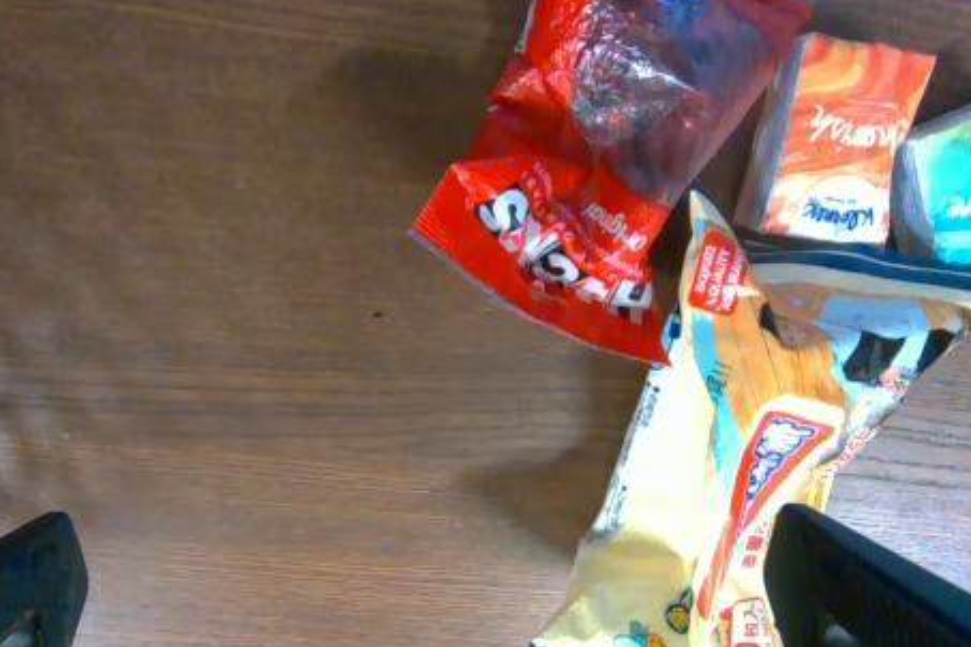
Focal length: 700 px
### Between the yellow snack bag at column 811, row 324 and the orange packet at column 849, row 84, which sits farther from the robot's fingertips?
the orange packet

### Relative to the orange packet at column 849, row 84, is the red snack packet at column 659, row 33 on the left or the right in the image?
left

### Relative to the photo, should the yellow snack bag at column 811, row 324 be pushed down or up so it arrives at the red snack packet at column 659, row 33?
up

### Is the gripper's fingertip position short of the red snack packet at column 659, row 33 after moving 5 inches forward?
yes

